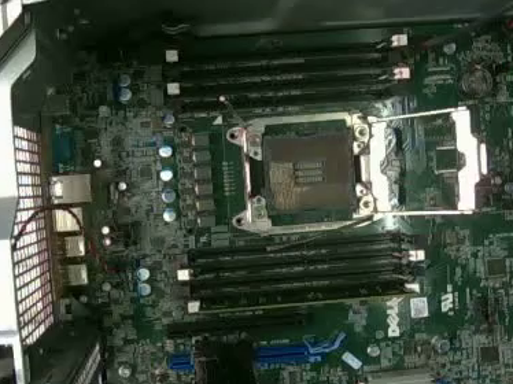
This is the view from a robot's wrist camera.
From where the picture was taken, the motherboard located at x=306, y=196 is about 35 cm away.
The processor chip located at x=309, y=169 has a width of 6 cm.
